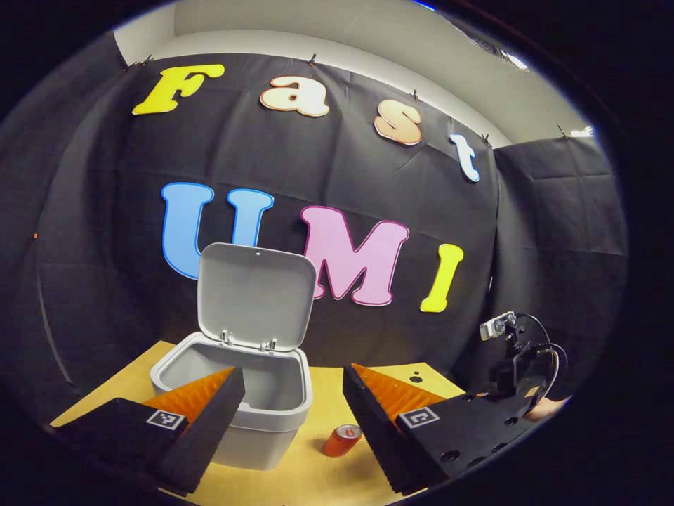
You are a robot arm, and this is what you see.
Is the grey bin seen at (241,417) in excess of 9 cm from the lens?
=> yes
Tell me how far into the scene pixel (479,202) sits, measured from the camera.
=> I'd say 80.8 cm.
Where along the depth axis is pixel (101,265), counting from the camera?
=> Roughly 42.8 cm.
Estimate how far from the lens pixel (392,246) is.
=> 70.5 cm.
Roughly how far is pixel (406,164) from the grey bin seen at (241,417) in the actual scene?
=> It's about 82.8 cm.
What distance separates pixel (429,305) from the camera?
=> 79.6 cm or so.
